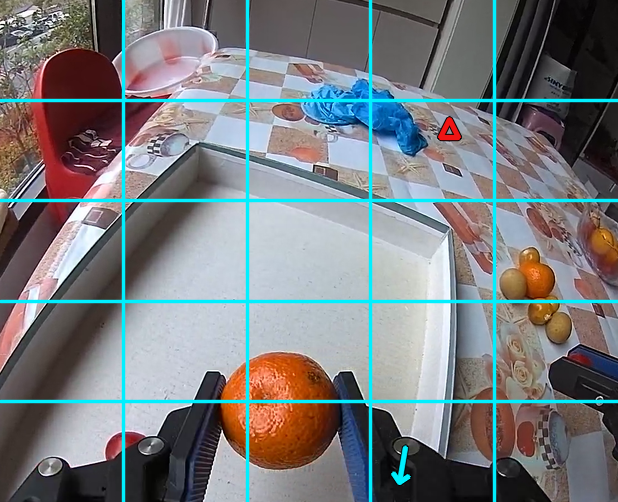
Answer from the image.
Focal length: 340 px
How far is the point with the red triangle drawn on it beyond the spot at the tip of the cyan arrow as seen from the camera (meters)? 0.437
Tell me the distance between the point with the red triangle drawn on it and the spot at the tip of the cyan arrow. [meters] 0.547
